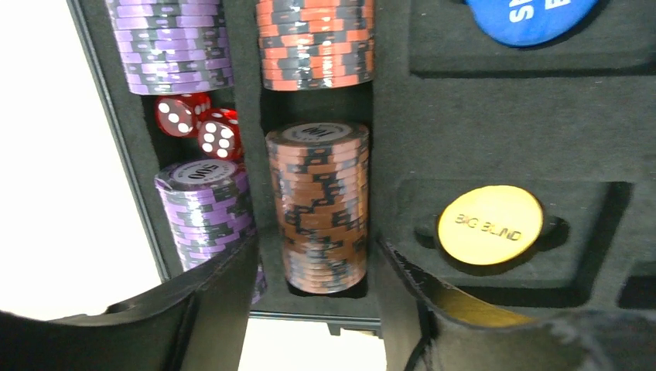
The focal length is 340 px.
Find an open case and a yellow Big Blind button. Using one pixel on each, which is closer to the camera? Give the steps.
Open case: at (464, 116), depth ≈ 12.2 cm
Yellow Big Blind button: at (490, 224), depth ≈ 16.1 cm
Depths: 12.2 < 16.1
Answer: open case
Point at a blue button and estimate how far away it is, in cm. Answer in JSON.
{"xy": [534, 15], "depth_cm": 12.0}
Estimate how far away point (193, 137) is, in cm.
15.6
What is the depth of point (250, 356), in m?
0.281
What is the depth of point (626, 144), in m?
0.121
